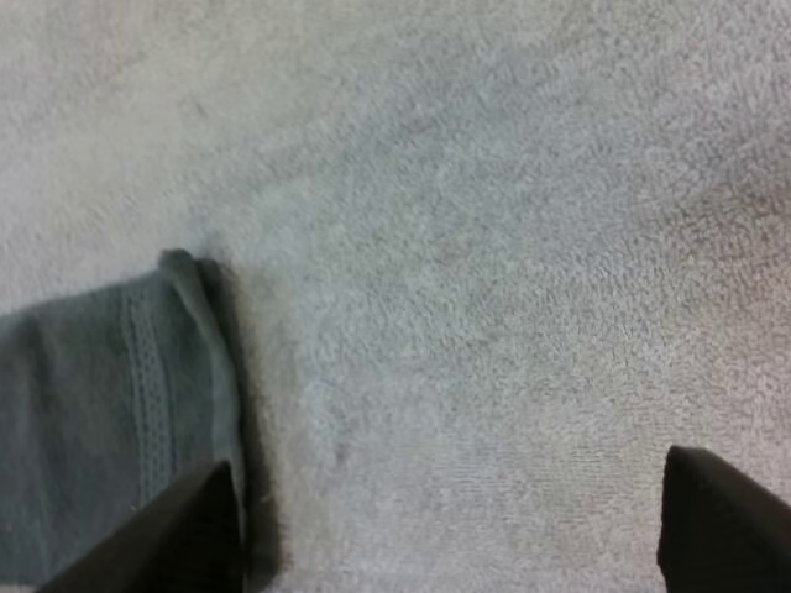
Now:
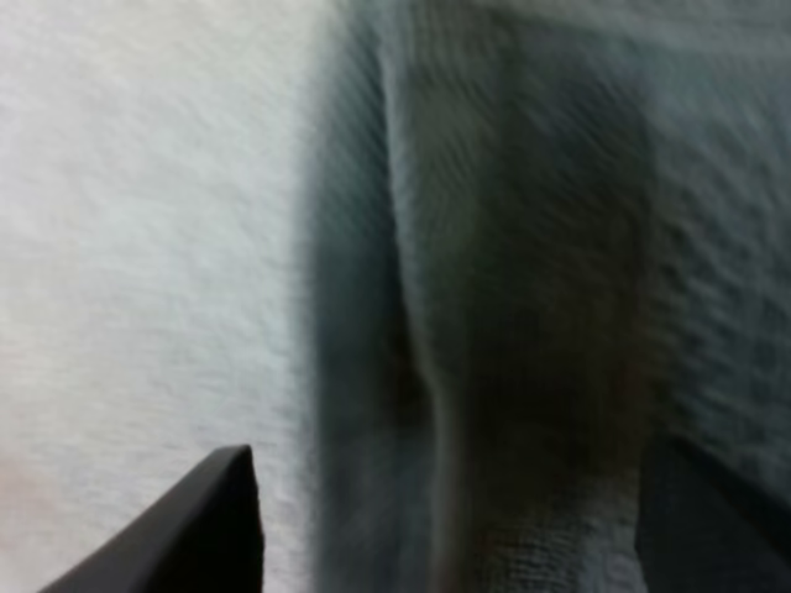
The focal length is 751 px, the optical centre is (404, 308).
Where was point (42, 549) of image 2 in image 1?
out of view
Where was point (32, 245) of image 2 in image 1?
out of view
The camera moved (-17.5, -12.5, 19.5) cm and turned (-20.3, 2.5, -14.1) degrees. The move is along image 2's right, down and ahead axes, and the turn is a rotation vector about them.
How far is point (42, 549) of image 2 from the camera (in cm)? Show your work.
Match in image 1: out of view, so can't triangulate
Estimated depth ≈ 33.1 cm
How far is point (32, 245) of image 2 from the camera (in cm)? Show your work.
Match in image 1: out of view, so can't triangulate
Estimated depth ≈ 26.7 cm
